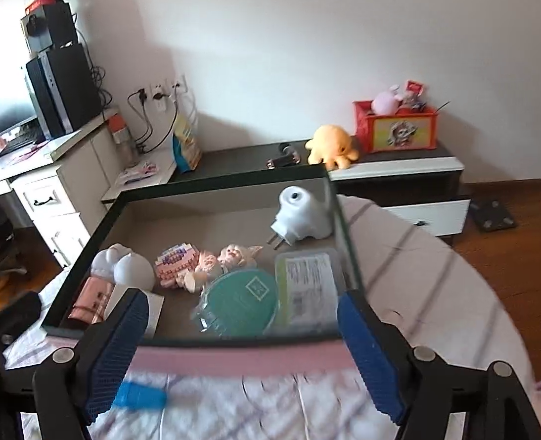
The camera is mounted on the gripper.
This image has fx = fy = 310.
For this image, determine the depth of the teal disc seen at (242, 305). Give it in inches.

9.1 inches from the camera.

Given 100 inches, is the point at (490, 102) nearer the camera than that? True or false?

True

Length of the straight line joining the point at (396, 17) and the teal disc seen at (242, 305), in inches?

The distance is about 53.1 inches.

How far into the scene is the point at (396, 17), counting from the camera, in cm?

102.0 centimetres, roughly.

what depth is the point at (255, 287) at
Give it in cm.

I'd estimate 24.0 centimetres.

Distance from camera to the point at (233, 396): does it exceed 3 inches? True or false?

True

